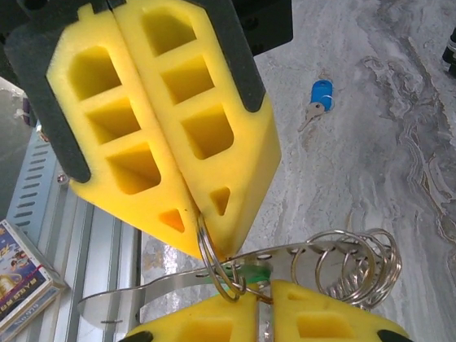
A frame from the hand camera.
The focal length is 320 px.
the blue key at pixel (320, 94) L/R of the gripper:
right
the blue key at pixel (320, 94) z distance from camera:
35.2 cm
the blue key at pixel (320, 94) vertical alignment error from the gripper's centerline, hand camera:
up: 0.4 cm
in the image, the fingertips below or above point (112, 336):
above
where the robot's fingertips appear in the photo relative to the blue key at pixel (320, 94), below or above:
below
